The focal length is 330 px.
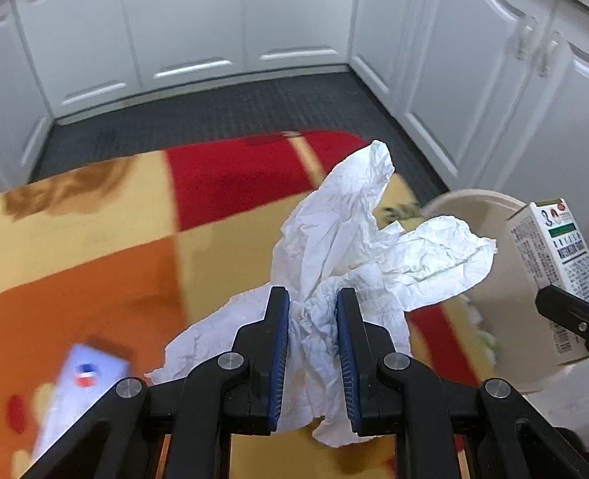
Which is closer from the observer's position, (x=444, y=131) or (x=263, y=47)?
(x=444, y=131)

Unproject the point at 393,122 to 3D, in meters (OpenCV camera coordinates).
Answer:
(0.379, -0.448, 1.197)

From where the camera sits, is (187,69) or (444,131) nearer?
(444,131)

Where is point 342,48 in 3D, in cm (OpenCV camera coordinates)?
(20.5, -84.8, 130.2)

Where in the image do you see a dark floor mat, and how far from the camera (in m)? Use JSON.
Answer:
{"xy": [218, 114], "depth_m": 1.211}

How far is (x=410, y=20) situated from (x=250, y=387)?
3.638 feet

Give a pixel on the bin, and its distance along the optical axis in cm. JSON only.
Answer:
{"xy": [478, 206], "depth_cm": 39.5}

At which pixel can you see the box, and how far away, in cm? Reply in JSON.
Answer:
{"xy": [560, 266], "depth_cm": 14.5}

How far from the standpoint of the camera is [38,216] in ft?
0.887

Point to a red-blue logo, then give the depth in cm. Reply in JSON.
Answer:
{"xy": [83, 375], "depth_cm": 17.3}

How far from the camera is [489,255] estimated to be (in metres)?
0.126

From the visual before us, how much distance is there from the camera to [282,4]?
3.509ft

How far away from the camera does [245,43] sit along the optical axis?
3.885 ft

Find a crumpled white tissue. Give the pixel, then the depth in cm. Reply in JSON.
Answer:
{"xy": [359, 234], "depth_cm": 13.1}

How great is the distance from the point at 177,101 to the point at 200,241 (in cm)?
123.8

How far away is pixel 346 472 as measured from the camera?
0.167m

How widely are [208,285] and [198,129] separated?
1.061 m

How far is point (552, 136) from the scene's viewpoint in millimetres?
507

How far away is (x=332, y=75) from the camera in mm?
1387

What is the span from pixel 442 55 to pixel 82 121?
1436 mm

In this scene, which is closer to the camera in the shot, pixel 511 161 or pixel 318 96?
pixel 511 161

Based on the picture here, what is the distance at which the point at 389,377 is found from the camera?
7.1cm
